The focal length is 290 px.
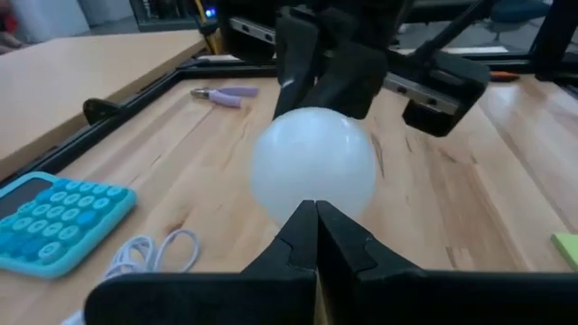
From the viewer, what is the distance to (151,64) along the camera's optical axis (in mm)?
751

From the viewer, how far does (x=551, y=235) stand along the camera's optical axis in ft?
0.82

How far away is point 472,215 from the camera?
0.902 feet

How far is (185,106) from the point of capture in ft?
1.78

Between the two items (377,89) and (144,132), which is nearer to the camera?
(377,89)

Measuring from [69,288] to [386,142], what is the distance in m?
0.37

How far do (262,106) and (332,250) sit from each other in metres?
0.46

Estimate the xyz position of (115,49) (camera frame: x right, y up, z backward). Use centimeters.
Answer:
(-58.0, 38.4, -95.4)

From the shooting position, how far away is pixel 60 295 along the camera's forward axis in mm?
242

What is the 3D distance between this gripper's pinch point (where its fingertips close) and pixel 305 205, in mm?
12

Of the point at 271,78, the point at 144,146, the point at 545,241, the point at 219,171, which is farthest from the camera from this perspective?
the point at 271,78

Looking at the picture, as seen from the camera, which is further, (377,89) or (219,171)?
(219,171)

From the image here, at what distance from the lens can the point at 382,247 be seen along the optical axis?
0.07 meters

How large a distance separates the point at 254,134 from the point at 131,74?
0.45m

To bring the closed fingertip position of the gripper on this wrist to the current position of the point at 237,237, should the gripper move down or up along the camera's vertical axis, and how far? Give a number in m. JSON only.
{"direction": "down", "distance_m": 0.049}

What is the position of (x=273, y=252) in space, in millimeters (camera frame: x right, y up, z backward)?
(-4, -20, -67)

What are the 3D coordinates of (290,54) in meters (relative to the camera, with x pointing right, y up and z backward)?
(-0.001, 0.068, -0.180)

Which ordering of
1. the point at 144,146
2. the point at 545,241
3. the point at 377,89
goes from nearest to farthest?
1. the point at 377,89
2. the point at 545,241
3. the point at 144,146

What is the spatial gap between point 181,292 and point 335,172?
9.3 centimetres

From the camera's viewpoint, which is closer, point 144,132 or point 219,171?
point 219,171

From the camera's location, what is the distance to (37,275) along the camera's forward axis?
245 millimetres

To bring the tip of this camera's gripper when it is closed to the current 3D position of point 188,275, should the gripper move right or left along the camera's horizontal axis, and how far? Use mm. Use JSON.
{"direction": "left", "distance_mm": 23}

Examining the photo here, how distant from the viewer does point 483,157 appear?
1.127 ft

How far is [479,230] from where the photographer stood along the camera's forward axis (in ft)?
0.85

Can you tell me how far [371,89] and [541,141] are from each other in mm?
316

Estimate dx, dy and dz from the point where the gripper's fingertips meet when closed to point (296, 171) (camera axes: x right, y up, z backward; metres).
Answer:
(-0.008, 0.017, -0.011)

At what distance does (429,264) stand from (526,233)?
9.6 centimetres
